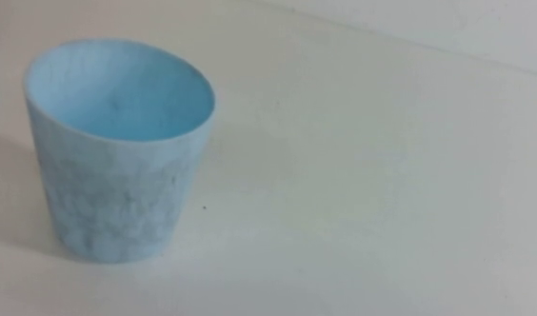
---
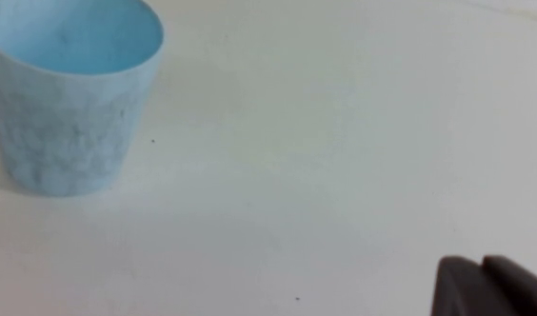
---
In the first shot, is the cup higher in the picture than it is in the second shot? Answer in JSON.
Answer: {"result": "no"}
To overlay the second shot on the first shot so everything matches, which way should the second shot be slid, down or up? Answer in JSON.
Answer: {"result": "down"}
